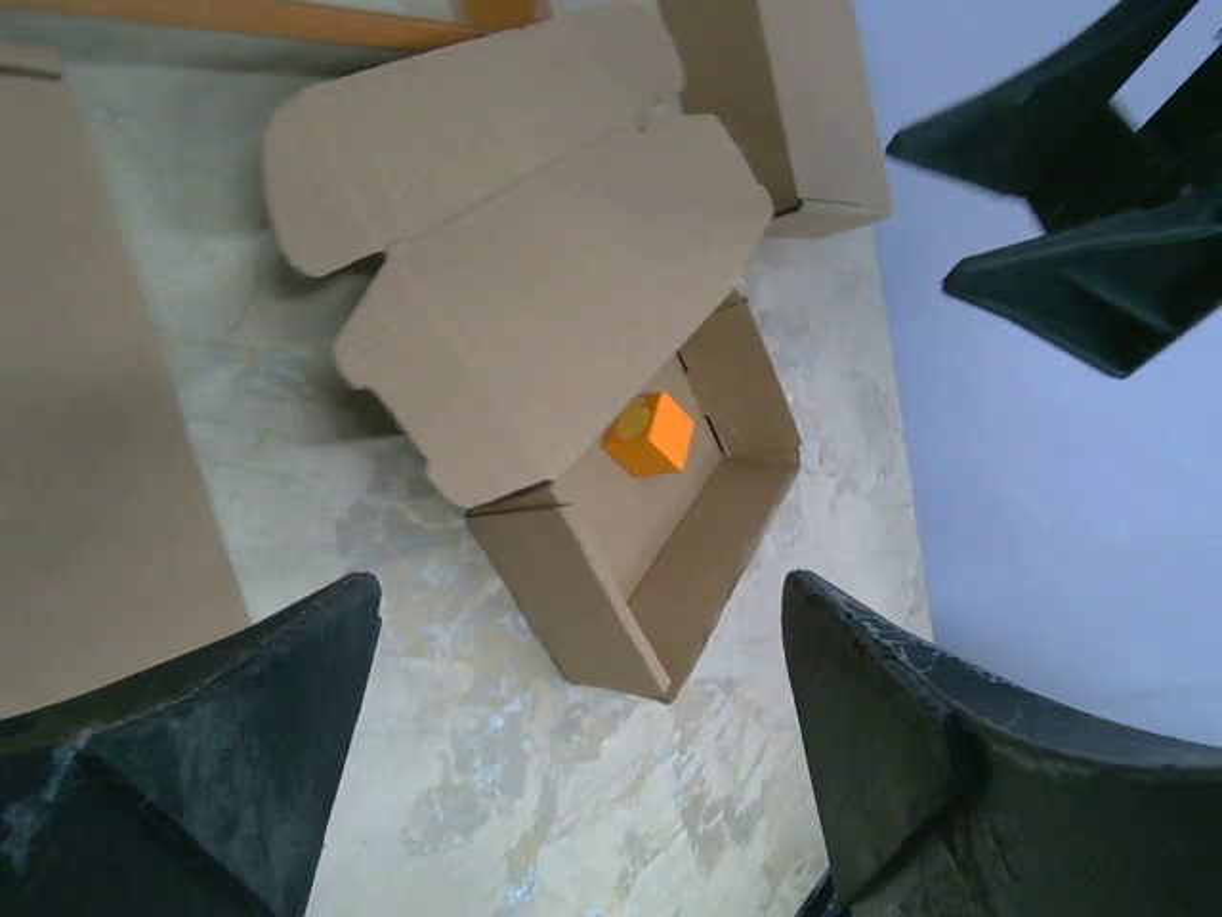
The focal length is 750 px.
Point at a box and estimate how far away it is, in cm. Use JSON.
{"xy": [566, 234], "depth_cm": 29.0}
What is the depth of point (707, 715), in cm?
40.2
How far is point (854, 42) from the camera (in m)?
0.53
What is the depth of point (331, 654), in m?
0.12
